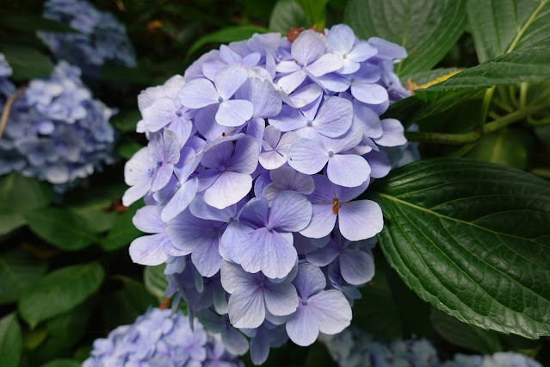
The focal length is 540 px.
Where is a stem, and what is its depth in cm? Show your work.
Location: (470, 134)
Edge pixels: (407, 139), (532, 111)
Apparent size = √((532 − 407)² + (139 − 111)²) = 128 px
Physical size ≈ 6.8 cm
Depth = focal length × physical size / apparent size = 540 × 6.8 / 128 = 28.7 cm
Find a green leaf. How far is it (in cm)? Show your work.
Location: (60, 292)
Edge pixels: (21, 314), (102, 268)
Apparent size = √((102 − 21)² + (314 − 268)²) = 93 px
Physical size ≈ 7.1 cm
Depth = focal length × physical size / apparent size = 540 × 7.1 / 93 = 41.2 cm
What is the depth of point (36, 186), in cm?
45.7
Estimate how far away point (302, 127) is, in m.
0.229
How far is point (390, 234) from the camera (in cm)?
24.1
